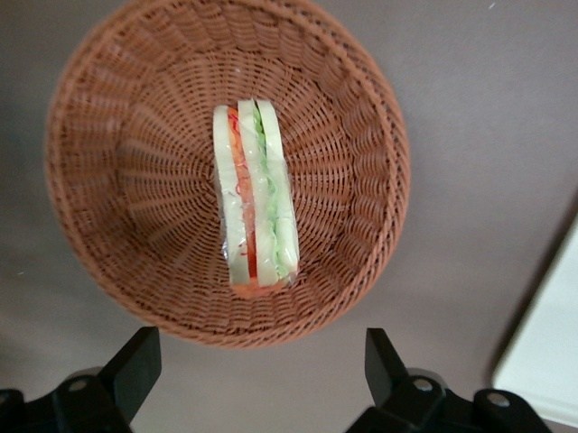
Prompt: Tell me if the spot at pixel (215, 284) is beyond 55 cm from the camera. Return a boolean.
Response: false

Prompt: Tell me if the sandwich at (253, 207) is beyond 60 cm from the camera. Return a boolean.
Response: false

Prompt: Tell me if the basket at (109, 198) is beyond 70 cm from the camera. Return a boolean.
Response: false

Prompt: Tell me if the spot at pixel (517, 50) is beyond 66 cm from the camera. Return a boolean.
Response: false

